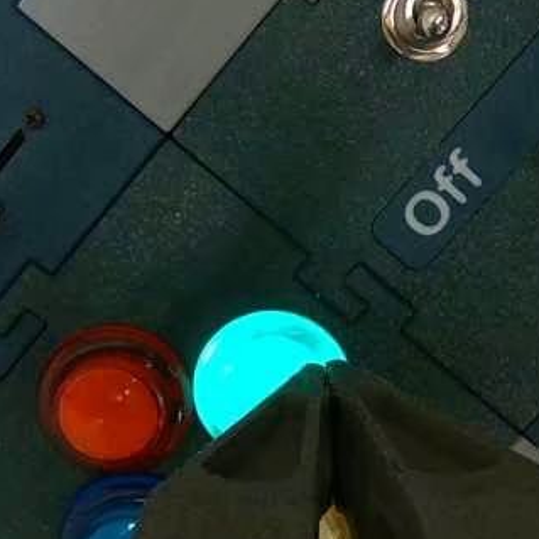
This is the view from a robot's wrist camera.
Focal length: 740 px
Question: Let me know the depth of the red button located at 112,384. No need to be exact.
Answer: Approx. 15 cm.

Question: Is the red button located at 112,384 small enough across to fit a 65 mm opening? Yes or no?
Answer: Yes.

